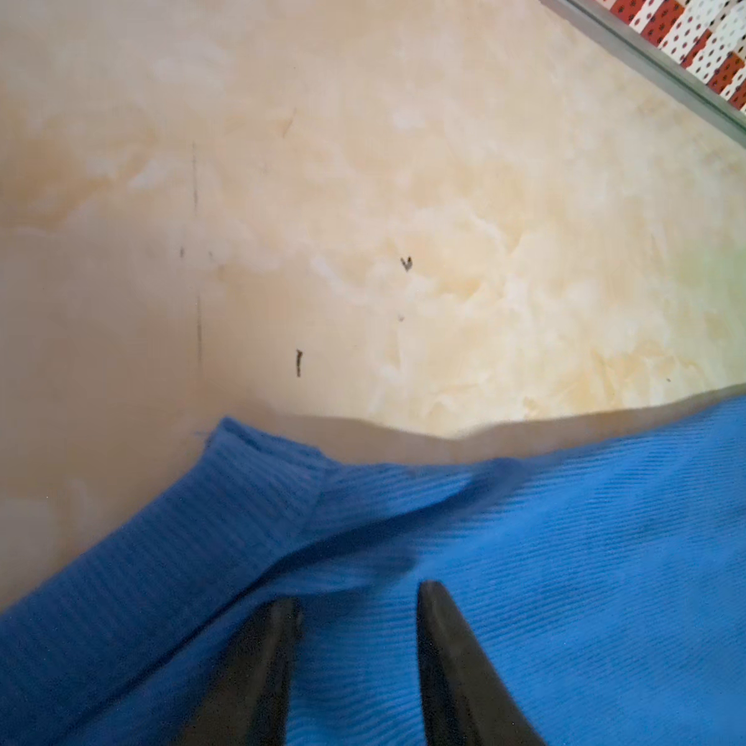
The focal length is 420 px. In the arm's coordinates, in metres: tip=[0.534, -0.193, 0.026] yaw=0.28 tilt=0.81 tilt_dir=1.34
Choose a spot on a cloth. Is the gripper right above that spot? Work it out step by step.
Cloth: pixel (621, 549)
Spot straight below the gripper: (332, 600)
Offset right in the image ≈ 0.120 m
Offset up in the image ≈ 0.001 m
Image right, in the arm's axes = (cos(yaw), sin(yaw)) = (cos(0.28), sin(0.28)) = (0.961, 0.276)
Image up, in the arm's axes = (-sin(yaw), cos(yaw)) = (-0.276, 0.961)
Move = offset right × image right + offset up × image up = 0.120 × (0.961, 0.276) + 0.001 × (-0.276, 0.961) = (0.115, 0.034) m
New position = tip + move = (0.534, -0.193) + (0.115, 0.034) = (0.649, -0.159) m
Length of the move = √(0.115² + 0.034²) = 0.120 m
Lined up (within 0.02 m)? 0.120 ≥ 0.02, so no
